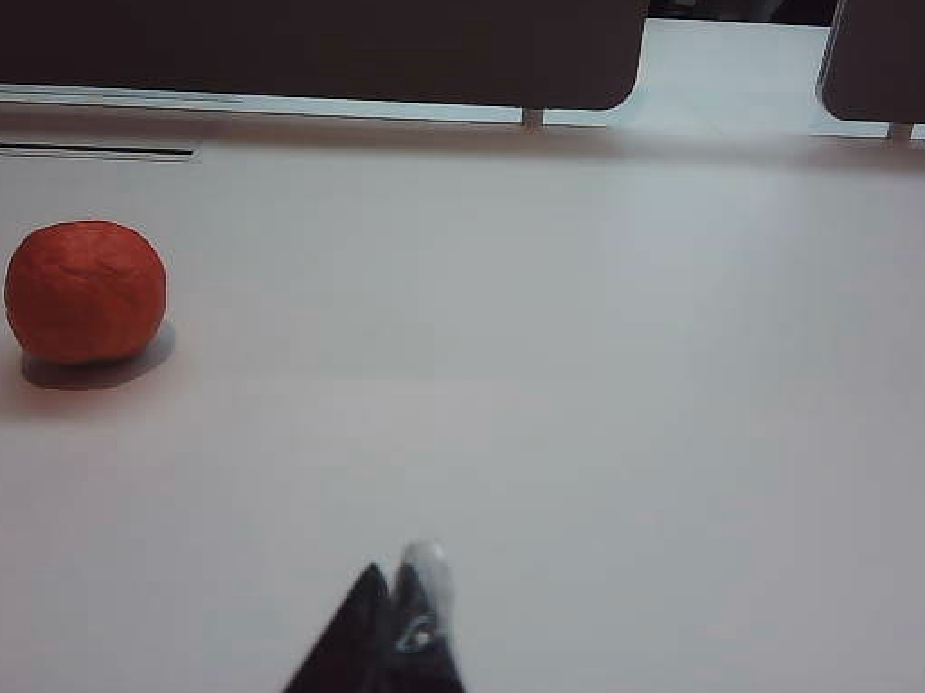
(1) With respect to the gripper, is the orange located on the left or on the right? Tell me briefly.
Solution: Left for the orange.
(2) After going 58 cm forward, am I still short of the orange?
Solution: no
